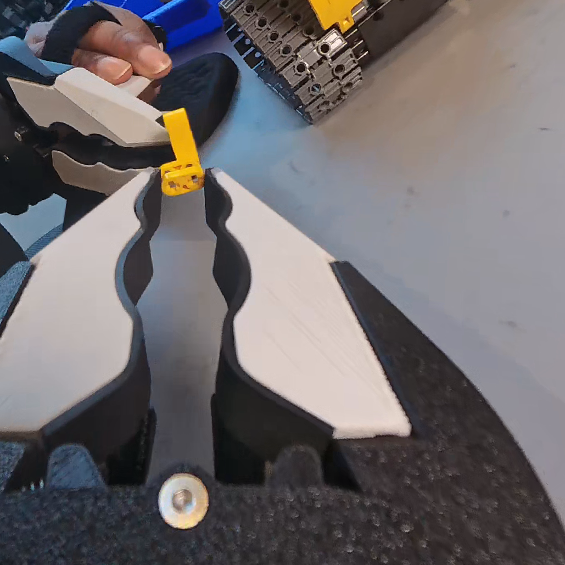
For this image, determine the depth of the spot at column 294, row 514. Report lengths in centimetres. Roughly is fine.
6 cm
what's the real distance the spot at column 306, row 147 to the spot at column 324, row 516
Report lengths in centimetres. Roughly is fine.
23 cm
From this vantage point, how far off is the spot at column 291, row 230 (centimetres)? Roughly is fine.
11 cm
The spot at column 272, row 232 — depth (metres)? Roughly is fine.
0.10 m
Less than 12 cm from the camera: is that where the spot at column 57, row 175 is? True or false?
false
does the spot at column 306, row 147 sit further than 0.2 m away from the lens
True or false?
true
